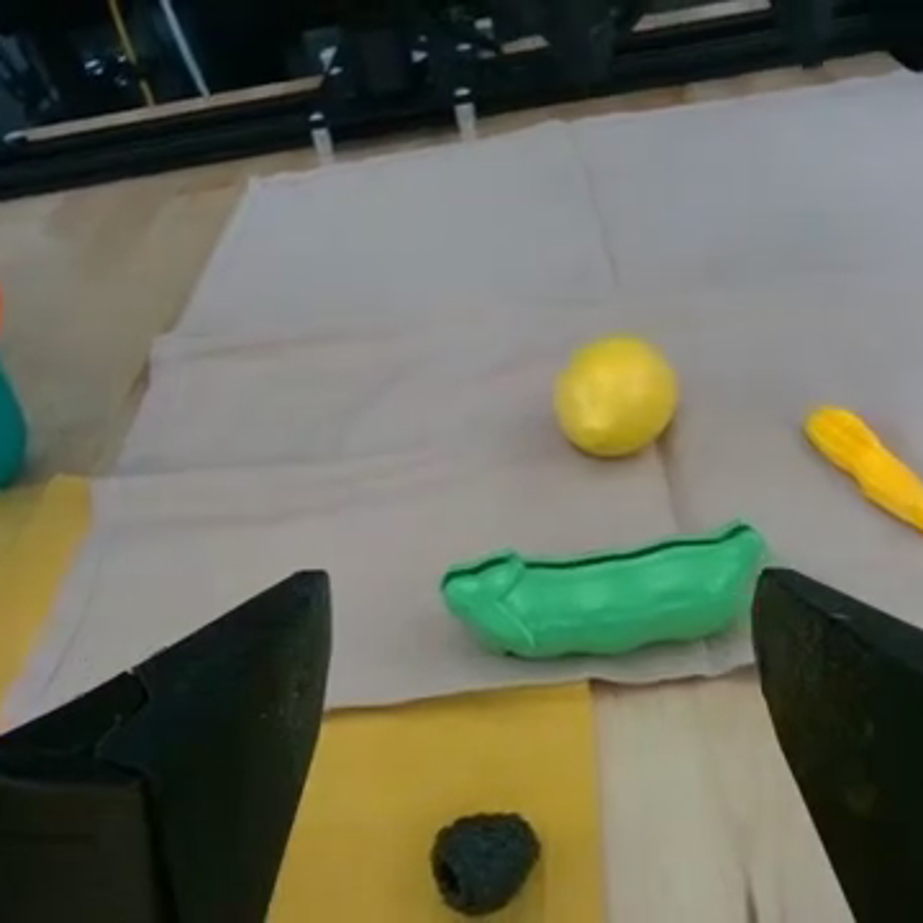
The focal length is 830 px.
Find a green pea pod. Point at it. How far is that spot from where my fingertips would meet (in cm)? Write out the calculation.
Where the fingertips would meet: at (538, 615), depth ≈ 11.0 cm
Green pea pod: at (611, 601), depth ≈ 23.6 cm
Ahead = object depth - fingertip depth = 23.6 - 11.0 = 12.6 cm
Right of the fingertips ≈ 3.2 cm
Down from the fingertips ≈ 1.8 cm
Total distance = √(ahead² + right² + down²) = √(12.6² + 3.2² + 1.8²) = 13.1 cm
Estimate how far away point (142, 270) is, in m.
0.513
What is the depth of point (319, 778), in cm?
23.6
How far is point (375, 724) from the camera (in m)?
0.245
